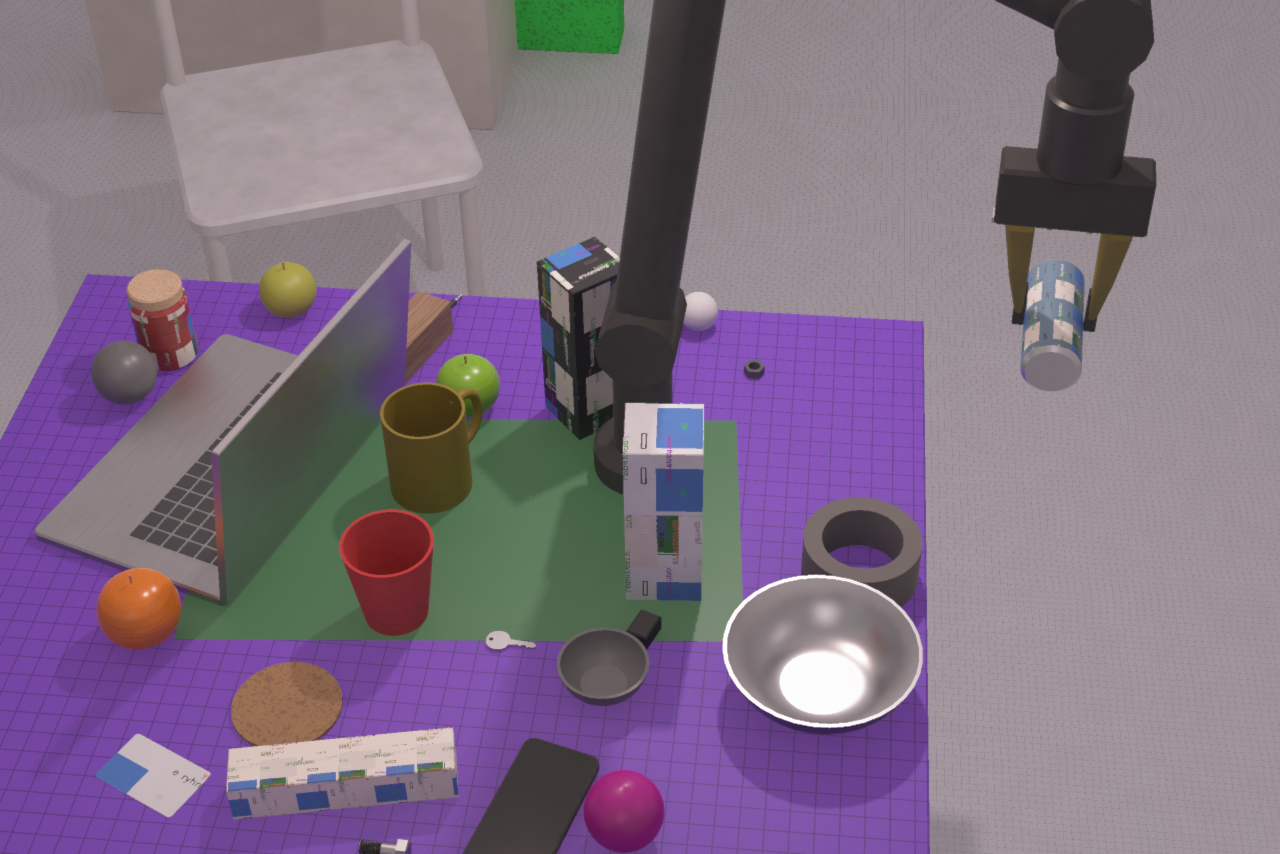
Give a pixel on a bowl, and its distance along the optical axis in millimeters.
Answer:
[603,666], 1689 millimeters

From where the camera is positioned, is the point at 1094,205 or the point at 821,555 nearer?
the point at 1094,205

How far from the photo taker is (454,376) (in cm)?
190.6

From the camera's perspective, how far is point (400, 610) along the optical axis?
5.560 feet

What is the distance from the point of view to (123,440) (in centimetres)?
190.7

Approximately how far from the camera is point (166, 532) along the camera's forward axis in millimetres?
1809

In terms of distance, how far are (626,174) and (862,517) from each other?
1.890 metres

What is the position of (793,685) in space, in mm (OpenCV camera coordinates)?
(137, 231, 1670)

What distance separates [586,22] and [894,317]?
103.7cm

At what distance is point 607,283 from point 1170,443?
1.486m

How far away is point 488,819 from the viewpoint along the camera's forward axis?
5.125ft

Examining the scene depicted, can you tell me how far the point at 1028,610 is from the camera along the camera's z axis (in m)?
2.734

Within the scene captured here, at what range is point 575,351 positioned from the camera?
183.5 centimetres

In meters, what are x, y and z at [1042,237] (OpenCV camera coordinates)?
(0.732, -0.345, 3.401)

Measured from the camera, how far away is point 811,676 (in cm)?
167.8

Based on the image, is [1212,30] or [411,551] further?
[1212,30]

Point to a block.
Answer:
(645, 627)

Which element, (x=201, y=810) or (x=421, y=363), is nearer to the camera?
(x=201, y=810)

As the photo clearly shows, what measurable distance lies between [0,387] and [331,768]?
1.797m
